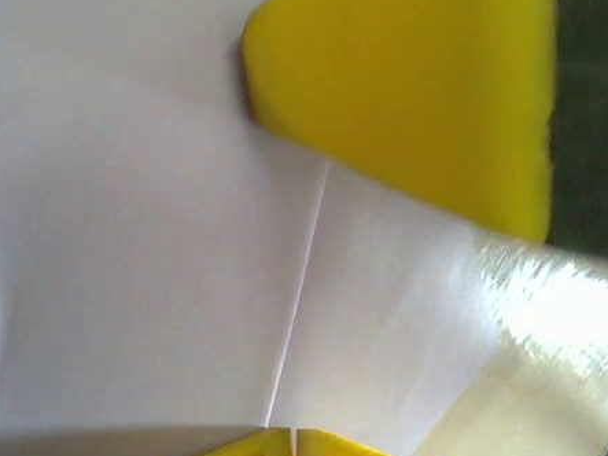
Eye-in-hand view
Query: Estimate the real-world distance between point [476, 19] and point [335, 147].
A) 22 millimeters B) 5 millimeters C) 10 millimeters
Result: A) 22 millimeters
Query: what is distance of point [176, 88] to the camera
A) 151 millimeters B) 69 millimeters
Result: B) 69 millimeters
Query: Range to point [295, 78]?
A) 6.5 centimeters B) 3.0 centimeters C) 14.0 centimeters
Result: A) 6.5 centimeters
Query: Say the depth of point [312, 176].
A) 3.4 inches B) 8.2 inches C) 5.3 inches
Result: A) 3.4 inches
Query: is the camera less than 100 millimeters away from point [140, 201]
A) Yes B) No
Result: A) Yes
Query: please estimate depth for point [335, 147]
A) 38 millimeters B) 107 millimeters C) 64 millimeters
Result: C) 64 millimeters
